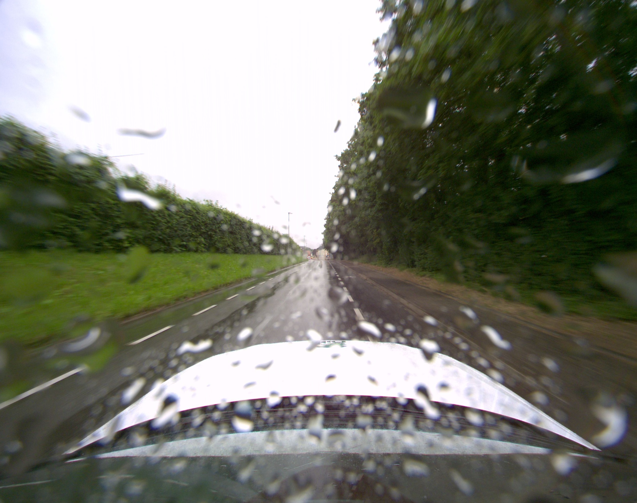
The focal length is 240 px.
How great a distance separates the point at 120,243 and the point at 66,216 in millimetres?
2074

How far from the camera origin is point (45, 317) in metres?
4.34

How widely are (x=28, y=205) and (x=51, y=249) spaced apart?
4.40 ft

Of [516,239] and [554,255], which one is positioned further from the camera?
[516,239]

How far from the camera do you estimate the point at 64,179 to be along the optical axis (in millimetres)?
7287

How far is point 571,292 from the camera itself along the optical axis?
494 centimetres

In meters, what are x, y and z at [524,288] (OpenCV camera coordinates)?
(5.07, 0.95, 5.98)

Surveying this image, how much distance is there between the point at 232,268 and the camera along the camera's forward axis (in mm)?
14658

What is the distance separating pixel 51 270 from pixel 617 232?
39.0ft

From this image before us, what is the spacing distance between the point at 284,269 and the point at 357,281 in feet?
52.6

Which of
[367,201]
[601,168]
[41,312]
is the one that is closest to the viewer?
[601,168]

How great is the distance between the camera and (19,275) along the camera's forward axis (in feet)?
16.5

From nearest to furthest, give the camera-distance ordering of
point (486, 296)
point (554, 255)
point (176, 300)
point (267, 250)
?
point (554, 255), point (486, 296), point (176, 300), point (267, 250)

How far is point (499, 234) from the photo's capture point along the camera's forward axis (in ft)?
21.8

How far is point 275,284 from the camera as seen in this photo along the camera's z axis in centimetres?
1181

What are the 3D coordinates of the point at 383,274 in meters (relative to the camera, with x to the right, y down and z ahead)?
(3.72, 1.48, 14.59)

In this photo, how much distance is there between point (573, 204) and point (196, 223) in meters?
16.1

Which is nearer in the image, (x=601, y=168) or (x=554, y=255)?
(x=601, y=168)

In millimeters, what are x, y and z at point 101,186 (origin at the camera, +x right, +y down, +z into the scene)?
(-7391, -2083, 7946)

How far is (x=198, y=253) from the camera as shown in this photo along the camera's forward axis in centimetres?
1481

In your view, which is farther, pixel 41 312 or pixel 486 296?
pixel 486 296

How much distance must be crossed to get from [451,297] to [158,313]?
8630 millimetres

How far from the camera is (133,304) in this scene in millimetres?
6066
